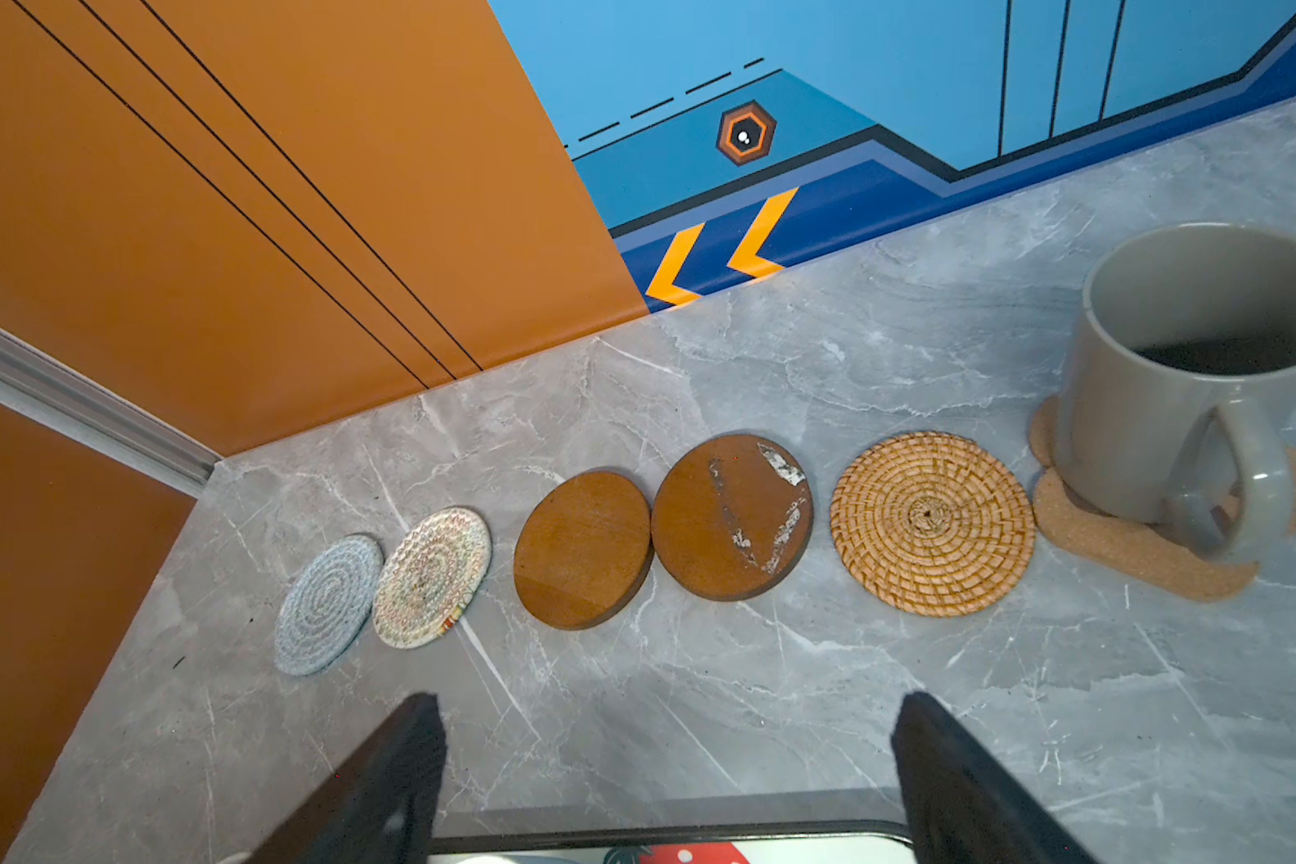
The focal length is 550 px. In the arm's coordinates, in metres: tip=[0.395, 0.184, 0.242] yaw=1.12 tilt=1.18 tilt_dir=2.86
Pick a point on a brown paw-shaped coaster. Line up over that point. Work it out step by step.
Brown paw-shaped coaster: at (1128, 546)
Going straight down, the gripper lands at: (850, 820)
Offset right in the image ≈ 0.156 m
Offset up in the image ≈ 0.100 m
Image right, in the arm's axes = (cos(yaw), sin(yaw)) = (cos(1.12), sin(1.12)) = (0.436, 0.900)
Image up, in the arm's axes = (-sin(yaw), cos(yaw)) = (-0.900, 0.436)
Move = offset right · image right + offset up · image up = 0.156 · (0.436, 0.900) + 0.100 · (-0.900, 0.436) = (-0.022, 0.184) m
Target = tip + move = (0.395, 0.184) + (-0.022, 0.184) = (0.373, 0.368) m
Length of the move = √((-0.022)² + 0.184²) = 0.185 m
Lined up before the move (within 0.02 m)? 0.185 ≥ 0.02, so no
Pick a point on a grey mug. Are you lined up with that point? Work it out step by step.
Grey mug: at (1221, 311)
Going straight down, the gripper lands at: (850, 820)
Offset right in the image ≈ 0.205 m
Offset up in the image ≈ 0.162 m
Image right, in the arm's axes = (cos(yaw), sin(yaw)) = (cos(1.12), sin(1.12)) = (0.436, 0.900)
Image up, in the arm's axes = (-sin(yaw), cos(yaw)) = (-0.900, 0.436)
Move = offset right · image right + offset up · image up = 0.205 · (0.436, 0.900) + 0.162 · (-0.900, 0.436) = (-0.056, 0.255) m
Target = tip + move = (0.395, 0.184) + (-0.056, 0.255) = (0.339, 0.439) m
Length of the move = √((-0.056)² + 0.255²) = 0.261 m
Lined up (within 0.02 m)? 0.261 ≥ 0.02, so no
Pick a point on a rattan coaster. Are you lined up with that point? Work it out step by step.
Rattan coaster: at (932, 515)
Going straight down, the gripper lands at: (850, 820)
Offset right in the image ≈ 0.073 m
Offset up in the image ≈ 0.134 m
Image right, in the arm's axes = (cos(yaw), sin(yaw)) = (cos(1.12), sin(1.12)) = (0.436, 0.900)
Image up, in the arm's axes = (-sin(yaw), cos(yaw)) = (-0.900, 0.436)
Move = offset right · image right + offset up · image up = 0.073 · (0.436, 0.900) + 0.134 · (-0.900, 0.436) = (-0.089, 0.124) m
Target = tip + move = (0.395, 0.184) + (-0.089, 0.124) = (0.306, 0.308) m
Length of the move = √((-0.089)² + 0.124²) = 0.153 m
Lined up (within 0.02 m)? 0.153 ≥ 0.02, so no
